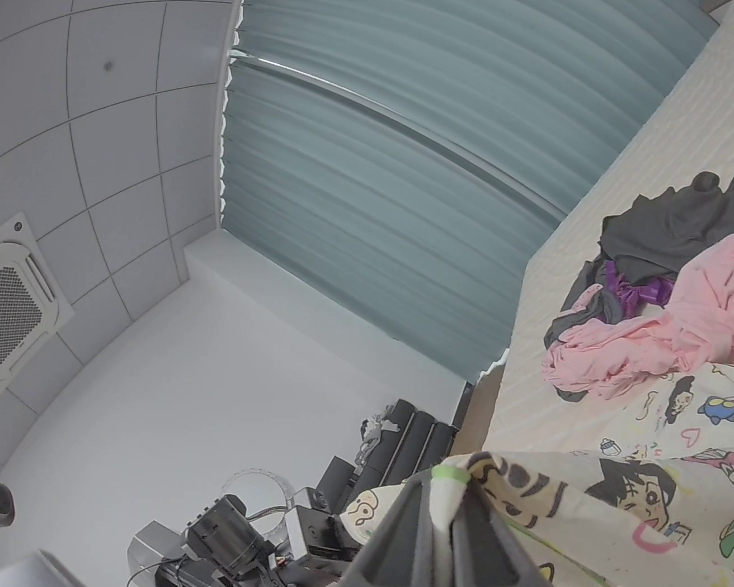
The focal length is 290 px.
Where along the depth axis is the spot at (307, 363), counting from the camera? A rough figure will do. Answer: 2.5 m
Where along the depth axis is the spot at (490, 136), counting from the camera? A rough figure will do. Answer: 1.3 m
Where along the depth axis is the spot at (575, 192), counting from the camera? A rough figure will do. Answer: 1.2 m
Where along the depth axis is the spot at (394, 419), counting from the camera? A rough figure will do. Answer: 2.0 m
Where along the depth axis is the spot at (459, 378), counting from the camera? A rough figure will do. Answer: 2.4 m
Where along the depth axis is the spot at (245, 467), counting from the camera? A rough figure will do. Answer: 1.9 m
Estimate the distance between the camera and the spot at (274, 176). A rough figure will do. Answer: 2.2 m
